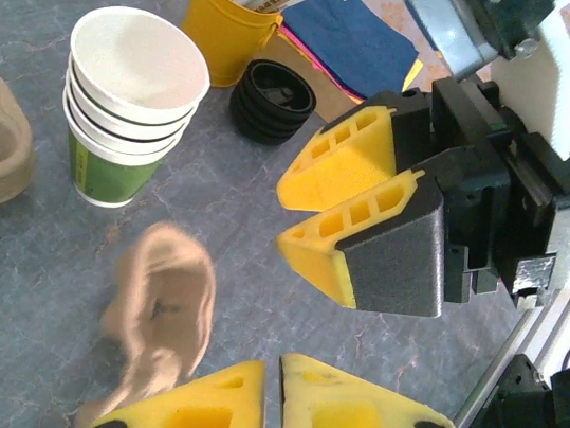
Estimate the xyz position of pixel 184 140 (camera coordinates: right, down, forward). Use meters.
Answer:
(-0.111, -0.081, 0.457)

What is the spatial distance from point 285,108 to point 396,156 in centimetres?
27.6

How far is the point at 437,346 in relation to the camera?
510 mm

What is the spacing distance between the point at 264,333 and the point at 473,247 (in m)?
0.287

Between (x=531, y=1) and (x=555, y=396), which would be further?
(x=555, y=396)

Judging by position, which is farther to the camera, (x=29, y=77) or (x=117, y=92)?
(x=29, y=77)

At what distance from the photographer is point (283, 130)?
477 millimetres

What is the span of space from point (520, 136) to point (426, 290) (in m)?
0.063

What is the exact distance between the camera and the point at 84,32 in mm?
257

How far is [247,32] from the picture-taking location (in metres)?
0.450

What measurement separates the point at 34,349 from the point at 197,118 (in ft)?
0.952

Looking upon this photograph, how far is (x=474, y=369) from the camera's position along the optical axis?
525 mm

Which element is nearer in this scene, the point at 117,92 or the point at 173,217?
the point at 117,92

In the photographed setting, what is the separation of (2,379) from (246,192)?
283 millimetres

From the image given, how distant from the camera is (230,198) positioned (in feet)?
1.487

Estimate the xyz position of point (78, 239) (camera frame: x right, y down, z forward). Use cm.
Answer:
(-18.1, 2.3, 35.5)

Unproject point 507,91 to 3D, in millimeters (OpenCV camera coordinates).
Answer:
(83, -46, 160)

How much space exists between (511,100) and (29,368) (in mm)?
347

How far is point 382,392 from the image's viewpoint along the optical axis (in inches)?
2.83

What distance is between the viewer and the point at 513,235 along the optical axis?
143mm

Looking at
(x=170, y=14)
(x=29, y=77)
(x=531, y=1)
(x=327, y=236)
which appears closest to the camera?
(x=531, y=1)

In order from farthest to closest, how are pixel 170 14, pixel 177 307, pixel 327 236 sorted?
pixel 170 14 → pixel 177 307 → pixel 327 236

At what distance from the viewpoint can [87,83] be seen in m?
0.245
